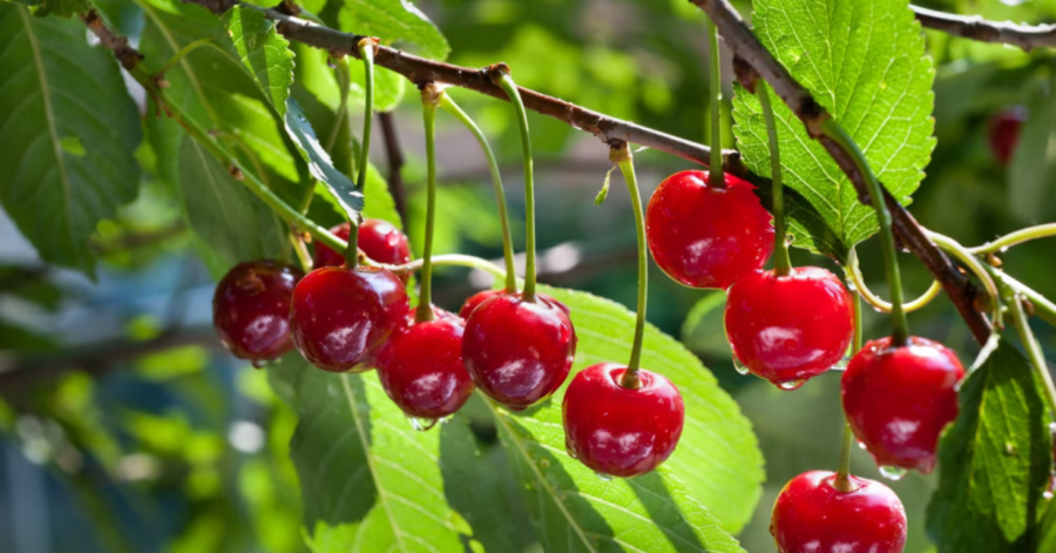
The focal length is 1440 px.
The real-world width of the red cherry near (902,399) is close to 2 cm.
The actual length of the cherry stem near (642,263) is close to 4 cm.
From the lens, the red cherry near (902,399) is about 21 cm away.
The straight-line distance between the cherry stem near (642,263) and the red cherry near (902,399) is 5 cm.
